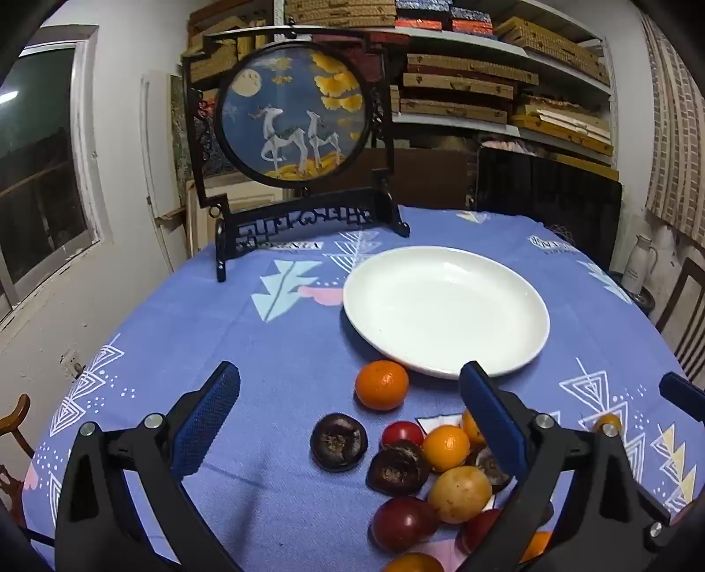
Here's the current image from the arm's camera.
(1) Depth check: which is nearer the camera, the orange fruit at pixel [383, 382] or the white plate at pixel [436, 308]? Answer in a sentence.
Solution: Between the orange fruit at pixel [383, 382] and the white plate at pixel [436, 308], the lens is nearest to the orange fruit.
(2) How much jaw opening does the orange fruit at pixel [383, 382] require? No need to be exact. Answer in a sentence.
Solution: A gripper closing on the orange fruit at pixel [383, 382] needs an opening of about 4 cm.
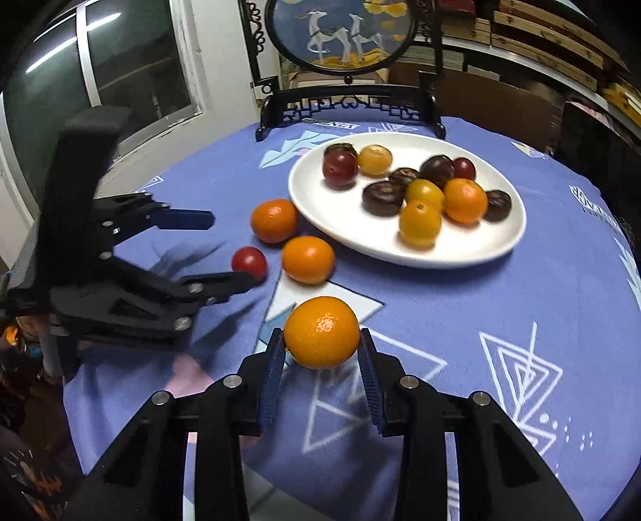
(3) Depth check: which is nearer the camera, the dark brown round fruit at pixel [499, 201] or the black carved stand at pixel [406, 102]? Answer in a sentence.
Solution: Between the dark brown round fruit at pixel [499, 201] and the black carved stand at pixel [406, 102], the lens is nearest to the dark brown round fruit.
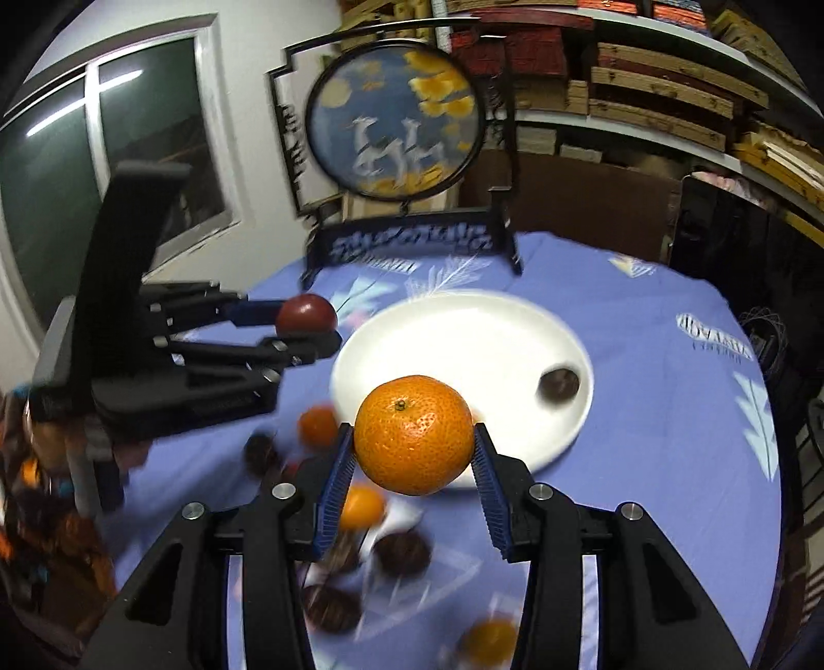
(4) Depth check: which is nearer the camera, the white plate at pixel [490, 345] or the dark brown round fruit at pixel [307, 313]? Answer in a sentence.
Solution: Between the white plate at pixel [490, 345] and the dark brown round fruit at pixel [307, 313], the lens is nearest to the dark brown round fruit.
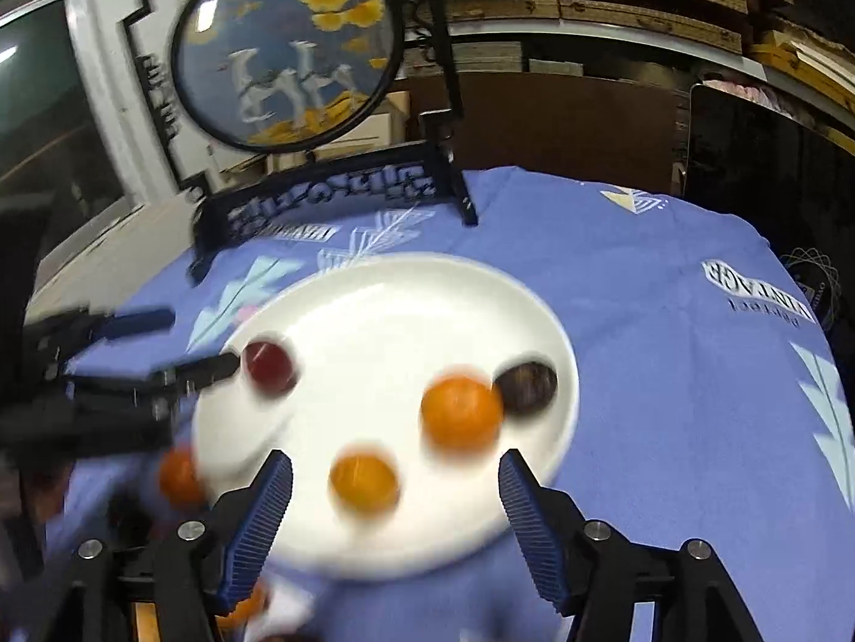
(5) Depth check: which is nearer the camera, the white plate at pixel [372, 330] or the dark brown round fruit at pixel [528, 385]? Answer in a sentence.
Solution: Between the white plate at pixel [372, 330] and the dark brown round fruit at pixel [528, 385], the lens is nearest to the dark brown round fruit.
